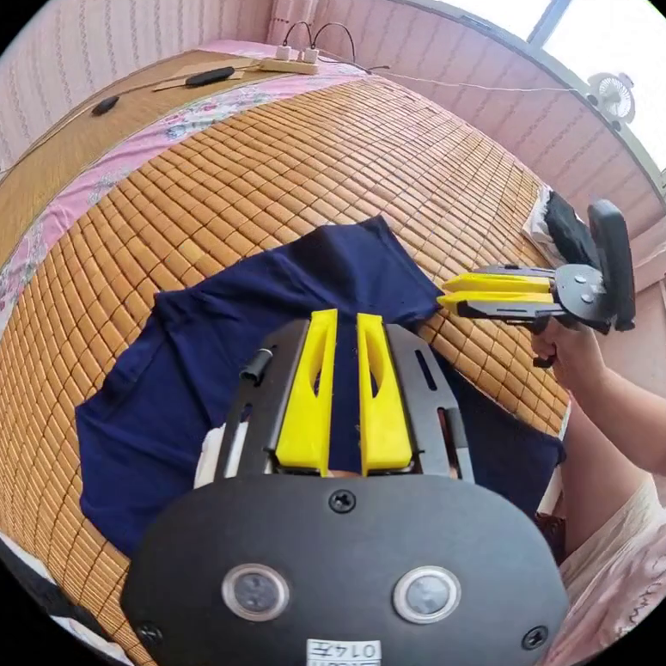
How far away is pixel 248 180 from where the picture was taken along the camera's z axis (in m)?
0.335

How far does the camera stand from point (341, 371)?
265mm

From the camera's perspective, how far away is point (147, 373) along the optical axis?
0.768 ft

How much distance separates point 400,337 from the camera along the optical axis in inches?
4.00

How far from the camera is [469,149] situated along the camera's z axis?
492 mm

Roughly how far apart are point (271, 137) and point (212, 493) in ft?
1.803

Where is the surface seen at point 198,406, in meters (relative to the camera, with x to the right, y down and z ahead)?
(-0.147, 0.081, 0.238)

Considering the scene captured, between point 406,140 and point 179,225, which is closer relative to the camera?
point 179,225

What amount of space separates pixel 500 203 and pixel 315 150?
43.4 cm

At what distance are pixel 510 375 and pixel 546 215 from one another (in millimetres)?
436

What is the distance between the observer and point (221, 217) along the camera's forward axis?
308 millimetres

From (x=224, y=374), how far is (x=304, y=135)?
469 millimetres

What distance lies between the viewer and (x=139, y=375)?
231mm

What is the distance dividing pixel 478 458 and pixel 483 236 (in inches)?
14.88

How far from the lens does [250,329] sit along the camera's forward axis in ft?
0.872

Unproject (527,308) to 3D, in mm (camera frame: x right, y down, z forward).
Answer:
(183, -20, 182)

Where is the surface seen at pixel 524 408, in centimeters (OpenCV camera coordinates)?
(28.5, 12.2, 28.6)

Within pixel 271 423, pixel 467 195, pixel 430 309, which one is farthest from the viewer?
pixel 467 195

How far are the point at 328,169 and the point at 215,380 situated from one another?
1.234 ft

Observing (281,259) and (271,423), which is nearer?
(271,423)

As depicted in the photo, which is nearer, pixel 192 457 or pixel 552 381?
pixel 192 457

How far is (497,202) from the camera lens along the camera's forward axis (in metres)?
0.424

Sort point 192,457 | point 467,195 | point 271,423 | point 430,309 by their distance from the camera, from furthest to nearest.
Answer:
point 467,195 > point 430,309 > point 192,457 > point 271,423
